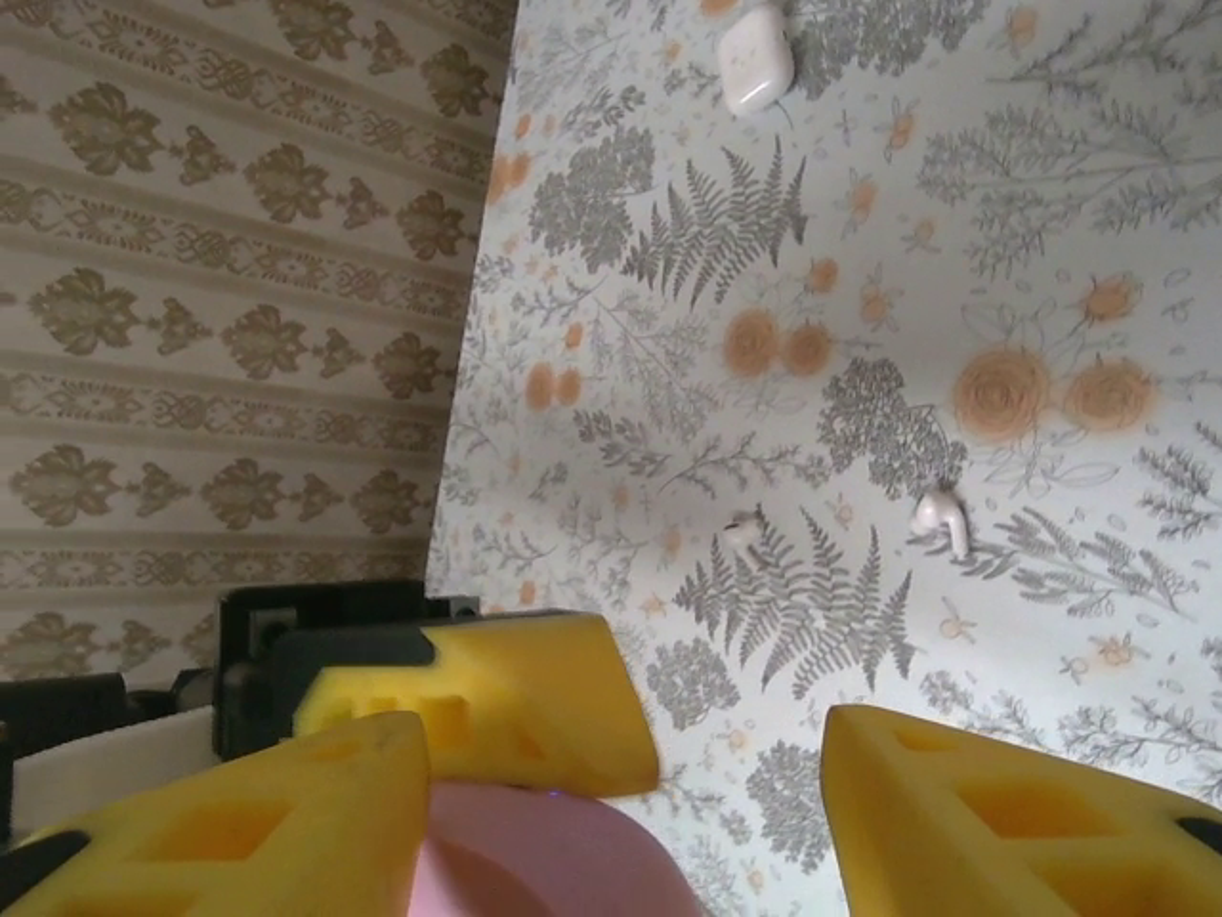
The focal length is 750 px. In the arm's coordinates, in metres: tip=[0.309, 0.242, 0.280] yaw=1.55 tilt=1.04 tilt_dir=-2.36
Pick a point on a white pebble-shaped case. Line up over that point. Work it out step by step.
White pebble-shaped case: at (758, 54)
Where the gripper would land: (1207, 646)
Offset right in the image ≈ -0.151 m
Offset up in the image ≈ 0.321 m
Image right, in the arm's axes = (cos(yaw), sin(yaw)) = (cos(1.55), sin(1.55)) = (0.021, 1.000)
Image up, in the arm's axes = (-sin(yaw), cos(yaw)) = (-1.000, 0.021)
Move = offset right × image right + offset up × image up = -0.151 × (0.021, 1.000) + 0.321 × (-1.000, 0.021) = (-0.324, -0.144) m
New position = tip + move = (0.309, 0.242) + (-0.324, -0.144) = (-0.015, 0.098) m
Distance to move = √((-0.324)² + (-0.144)²) = 0.355 m
Lined up before the move (within 0.02 m)? 0.355 ≥ 0.02, so no
